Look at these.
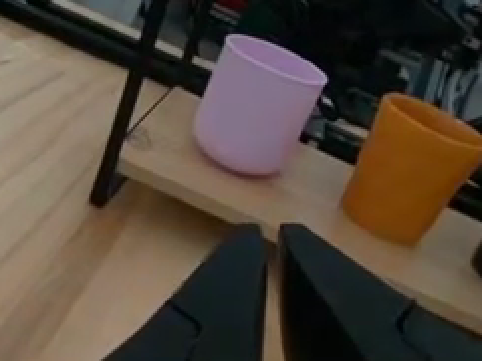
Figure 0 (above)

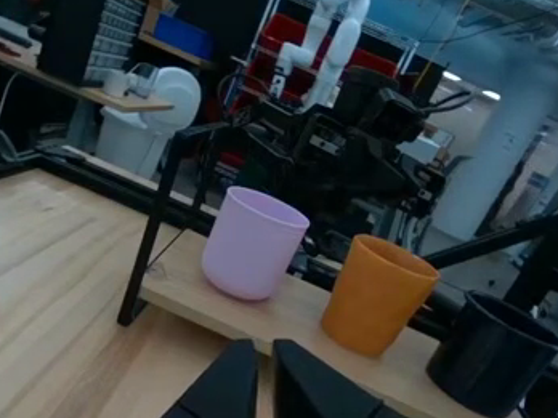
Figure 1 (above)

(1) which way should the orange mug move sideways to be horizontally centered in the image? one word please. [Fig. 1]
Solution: left
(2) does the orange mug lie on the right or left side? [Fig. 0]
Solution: right
